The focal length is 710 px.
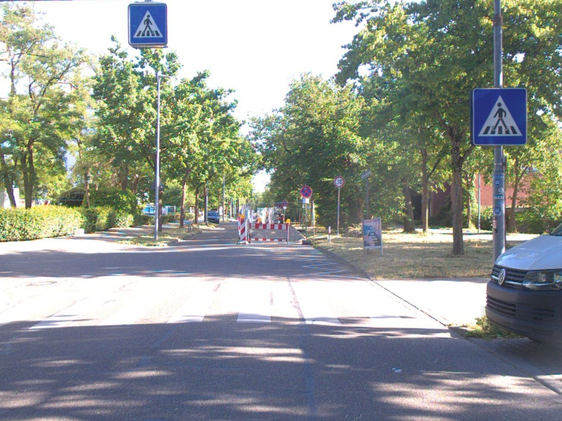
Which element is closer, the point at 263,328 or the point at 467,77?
the point at 263,328

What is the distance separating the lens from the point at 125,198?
60499 millimetres

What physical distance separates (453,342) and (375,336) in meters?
0.94

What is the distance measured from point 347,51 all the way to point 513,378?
13.4 meters

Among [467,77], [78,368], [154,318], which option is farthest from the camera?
[467,77]

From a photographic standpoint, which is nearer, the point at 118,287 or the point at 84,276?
the point at 118,287

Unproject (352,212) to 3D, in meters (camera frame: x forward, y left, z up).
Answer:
(50.34, -5.07, -0.17)

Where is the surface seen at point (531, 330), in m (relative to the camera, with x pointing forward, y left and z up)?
(7.41, -2.62, -1.20)

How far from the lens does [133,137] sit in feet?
135

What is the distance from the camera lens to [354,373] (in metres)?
6.84

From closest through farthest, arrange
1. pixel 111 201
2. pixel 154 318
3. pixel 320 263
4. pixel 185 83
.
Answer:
pixel 154 318
pixel 320 263
pixel 185 83
pixel 111 201

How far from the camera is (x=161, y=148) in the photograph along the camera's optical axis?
46271 millimetres

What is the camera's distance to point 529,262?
7.59 meters

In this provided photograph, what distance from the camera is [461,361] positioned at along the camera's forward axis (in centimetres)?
748

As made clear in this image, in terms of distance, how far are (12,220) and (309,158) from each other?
18.1m

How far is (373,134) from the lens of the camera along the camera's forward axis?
40.4 meters

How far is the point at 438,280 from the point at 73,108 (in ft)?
133

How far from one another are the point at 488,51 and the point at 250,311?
42.4 feet

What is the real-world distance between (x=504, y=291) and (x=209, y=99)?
133ft

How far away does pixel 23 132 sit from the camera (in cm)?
4406

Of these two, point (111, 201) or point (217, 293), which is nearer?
point (217, 293)

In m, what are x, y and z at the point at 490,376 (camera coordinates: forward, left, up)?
(6.79, -2.00, -1.52)

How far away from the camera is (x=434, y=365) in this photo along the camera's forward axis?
7216 mm
